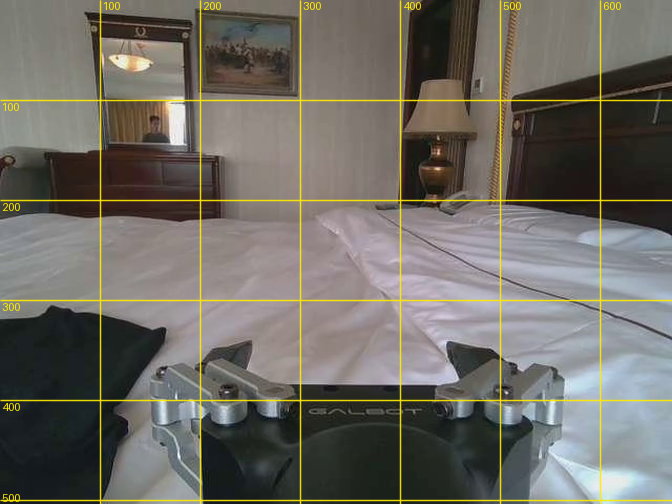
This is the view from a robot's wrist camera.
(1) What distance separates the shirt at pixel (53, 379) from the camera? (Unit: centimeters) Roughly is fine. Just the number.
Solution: 44
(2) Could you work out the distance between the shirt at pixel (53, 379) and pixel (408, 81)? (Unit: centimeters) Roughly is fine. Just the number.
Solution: 360
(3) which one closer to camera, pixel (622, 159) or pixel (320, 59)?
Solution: pixel (622, 159)
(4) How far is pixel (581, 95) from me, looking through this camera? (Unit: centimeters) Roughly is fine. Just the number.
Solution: 157
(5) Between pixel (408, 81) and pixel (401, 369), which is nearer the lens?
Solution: pixel (401, 369)
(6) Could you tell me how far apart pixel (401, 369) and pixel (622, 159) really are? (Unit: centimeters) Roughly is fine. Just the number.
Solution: 142
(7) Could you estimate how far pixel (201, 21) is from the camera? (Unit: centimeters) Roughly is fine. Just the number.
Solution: 321
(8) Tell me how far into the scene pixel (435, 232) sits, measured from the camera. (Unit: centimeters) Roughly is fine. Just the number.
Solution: 107
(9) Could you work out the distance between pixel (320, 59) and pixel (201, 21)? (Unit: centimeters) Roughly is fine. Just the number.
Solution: 98
